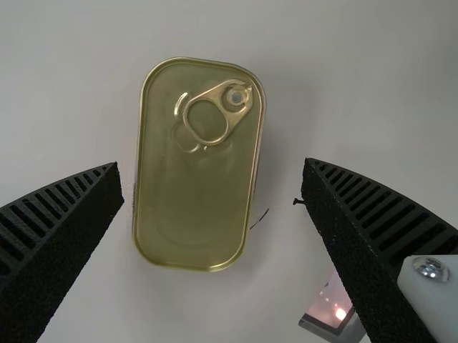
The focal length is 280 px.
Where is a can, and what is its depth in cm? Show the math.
Position in the image: (202, 106)
Opposite edges: (180, 267), (208, 61)
Apparent span = sqrt((208 - 180)^2 + (267 - 61)^2) = 208 px
Real span ≈ 10.4 cm
Distance = focal length * real span / apparent span = 280 * 10.4 / 208 = 14.0 cm
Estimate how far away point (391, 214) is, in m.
0.078
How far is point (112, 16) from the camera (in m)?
0.167
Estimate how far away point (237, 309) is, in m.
0.206
